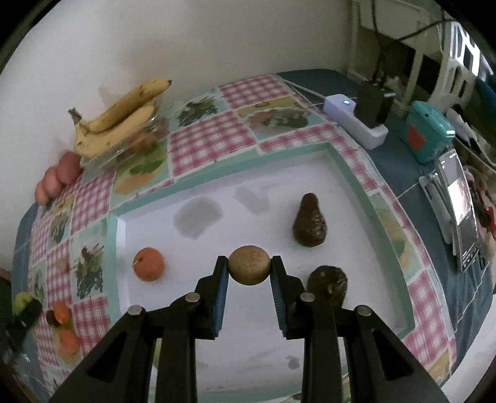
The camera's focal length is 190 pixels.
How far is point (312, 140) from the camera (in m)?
0.242
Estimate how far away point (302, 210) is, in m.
0.176
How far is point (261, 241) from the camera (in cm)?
19.4
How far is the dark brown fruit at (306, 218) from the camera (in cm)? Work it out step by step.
Physical span ≈ 3.0 cm
Edge pixels: (296, 215), (326, 225)
Span in the image = sqrt((326 - 296)^2 + (225 - 215)^2) = 32 px
Distance = focal length * physical span / span in the image = 190 * 3.0 / 32 = 17.8 cm
